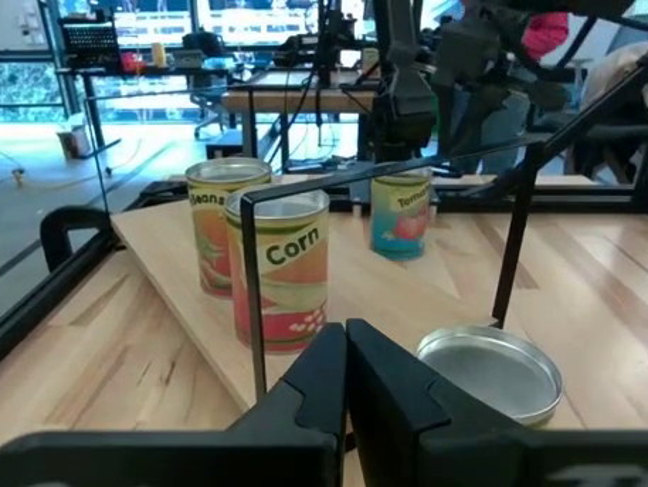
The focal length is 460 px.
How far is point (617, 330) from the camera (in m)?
0.407
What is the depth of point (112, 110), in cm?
411.1
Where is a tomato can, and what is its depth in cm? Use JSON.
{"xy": [400, 192], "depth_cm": 50.3}
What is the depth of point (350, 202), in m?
0.663
